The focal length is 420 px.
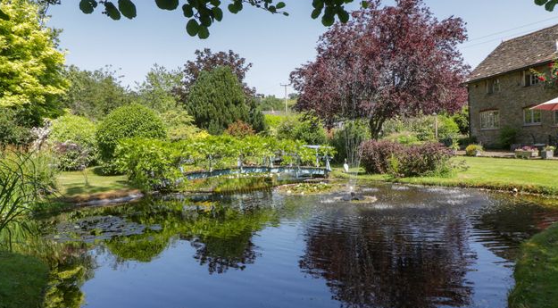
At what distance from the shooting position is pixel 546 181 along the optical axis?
11.1 meters

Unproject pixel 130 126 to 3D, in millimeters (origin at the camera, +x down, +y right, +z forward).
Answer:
(-1094, -5858, 16838)

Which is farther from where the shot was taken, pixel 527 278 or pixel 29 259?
pixel 29 259

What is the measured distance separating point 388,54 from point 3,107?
16.0 meters

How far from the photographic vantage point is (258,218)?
934 centimetres

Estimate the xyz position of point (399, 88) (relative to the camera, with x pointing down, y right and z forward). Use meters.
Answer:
(-2.91, 5.40, 18.53)

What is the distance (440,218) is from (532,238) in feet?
6.98

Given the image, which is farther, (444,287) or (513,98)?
(513,98)

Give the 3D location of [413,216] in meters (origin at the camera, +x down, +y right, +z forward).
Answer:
(1.31, 2.83, 8.63)

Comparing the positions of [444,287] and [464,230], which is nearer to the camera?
[444,287]

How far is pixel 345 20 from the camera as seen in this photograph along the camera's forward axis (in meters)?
3.87

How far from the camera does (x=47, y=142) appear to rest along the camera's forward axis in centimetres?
1584

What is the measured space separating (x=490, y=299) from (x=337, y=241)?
2.96m

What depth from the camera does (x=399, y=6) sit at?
18810 millimetres

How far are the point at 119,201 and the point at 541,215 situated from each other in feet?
34.9

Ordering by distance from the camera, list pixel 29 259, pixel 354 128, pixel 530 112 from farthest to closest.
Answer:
pixel 530 112 → pixel 354 128 → pixel 29 259

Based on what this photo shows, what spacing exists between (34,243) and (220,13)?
6.13 m

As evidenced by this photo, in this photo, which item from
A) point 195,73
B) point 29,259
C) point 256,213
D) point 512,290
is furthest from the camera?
point 195,73

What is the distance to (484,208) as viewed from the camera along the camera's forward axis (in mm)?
9135

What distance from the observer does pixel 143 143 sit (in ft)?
43.2

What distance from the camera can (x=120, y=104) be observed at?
41514 millimetres

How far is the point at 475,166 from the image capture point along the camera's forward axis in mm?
16102

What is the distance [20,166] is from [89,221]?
4.94 metres
